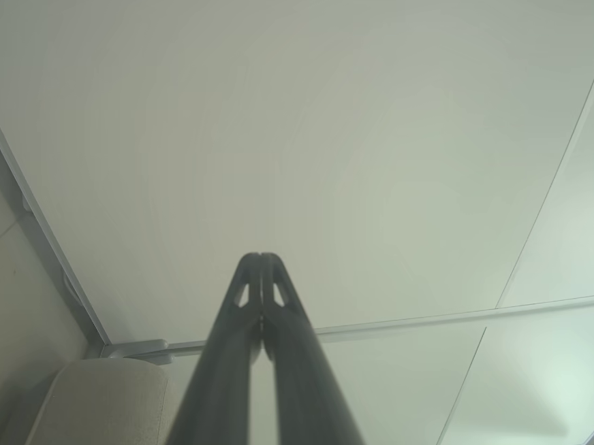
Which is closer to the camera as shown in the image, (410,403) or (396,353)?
(396,353)

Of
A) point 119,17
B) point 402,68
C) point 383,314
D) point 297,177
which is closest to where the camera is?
point 119,17

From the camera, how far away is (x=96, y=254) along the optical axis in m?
0.742

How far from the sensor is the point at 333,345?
3.358 ft

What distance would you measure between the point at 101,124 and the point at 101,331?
0.597 metres

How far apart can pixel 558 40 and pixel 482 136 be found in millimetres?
207

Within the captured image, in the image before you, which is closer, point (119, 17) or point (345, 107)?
point (119, 17)

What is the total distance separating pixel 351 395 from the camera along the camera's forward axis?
3.830ft

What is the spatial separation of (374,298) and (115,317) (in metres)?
0.725

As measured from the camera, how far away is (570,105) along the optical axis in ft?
2.396

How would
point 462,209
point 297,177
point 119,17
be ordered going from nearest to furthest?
1. point 119,17
2. point 297,177
3. point 462,209

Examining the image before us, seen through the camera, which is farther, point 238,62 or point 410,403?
point 410,403

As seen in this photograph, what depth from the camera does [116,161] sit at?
2.096ft

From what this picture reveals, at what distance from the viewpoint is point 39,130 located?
58.3 cm

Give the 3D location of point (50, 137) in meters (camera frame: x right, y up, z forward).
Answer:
(-0.469, 0.165, 0.593)

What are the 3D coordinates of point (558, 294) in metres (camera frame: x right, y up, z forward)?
(0.801, -0.223, 1.053)

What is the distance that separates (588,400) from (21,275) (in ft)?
6.929

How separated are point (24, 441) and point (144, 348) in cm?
43.9

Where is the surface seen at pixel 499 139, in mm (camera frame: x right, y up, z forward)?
(435, 178, 752)

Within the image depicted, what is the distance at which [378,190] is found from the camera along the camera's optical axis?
2.554 feet

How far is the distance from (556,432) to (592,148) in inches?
58.58

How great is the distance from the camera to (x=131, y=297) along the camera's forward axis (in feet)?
2.716

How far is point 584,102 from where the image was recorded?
2.417 ft
